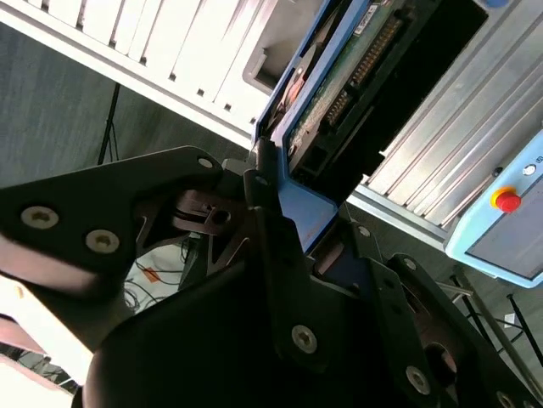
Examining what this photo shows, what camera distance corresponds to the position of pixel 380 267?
0.10 metres

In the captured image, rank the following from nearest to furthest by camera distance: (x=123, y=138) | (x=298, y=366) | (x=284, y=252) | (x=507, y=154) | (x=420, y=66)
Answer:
(x=298, y=366) < (x=284, y=252) < (x=420, y=66) < (x=507, y=154) < (x=123, y=138)

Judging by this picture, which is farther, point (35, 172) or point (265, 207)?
point (35, 172)

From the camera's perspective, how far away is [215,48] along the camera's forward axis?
0.41 meters

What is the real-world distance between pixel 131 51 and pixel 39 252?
1.392ft

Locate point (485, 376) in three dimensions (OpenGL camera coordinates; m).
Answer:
(0.056, -0.045, -0.086)

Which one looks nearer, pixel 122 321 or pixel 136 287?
pixel 122 321

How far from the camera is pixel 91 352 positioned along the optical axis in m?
0.06

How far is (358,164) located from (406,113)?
24 mm

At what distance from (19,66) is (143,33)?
44.48 inches

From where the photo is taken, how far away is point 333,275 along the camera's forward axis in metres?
0.12

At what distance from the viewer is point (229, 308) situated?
7.2 cm

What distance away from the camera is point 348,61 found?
4.85 inches

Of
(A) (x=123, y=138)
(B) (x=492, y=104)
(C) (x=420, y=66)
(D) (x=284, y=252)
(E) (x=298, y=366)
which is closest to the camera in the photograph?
(E) (x=298, y=366)

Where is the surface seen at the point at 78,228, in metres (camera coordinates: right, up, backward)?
(-0.040, -0.005, -0.069)

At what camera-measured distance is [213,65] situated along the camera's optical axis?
42.5cm

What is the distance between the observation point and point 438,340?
0.10m

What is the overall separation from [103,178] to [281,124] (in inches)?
4.06

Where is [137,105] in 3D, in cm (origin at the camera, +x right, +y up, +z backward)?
(-50.4, 36.3, -126.3)

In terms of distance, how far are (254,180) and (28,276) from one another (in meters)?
0.07

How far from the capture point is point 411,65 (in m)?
0.11
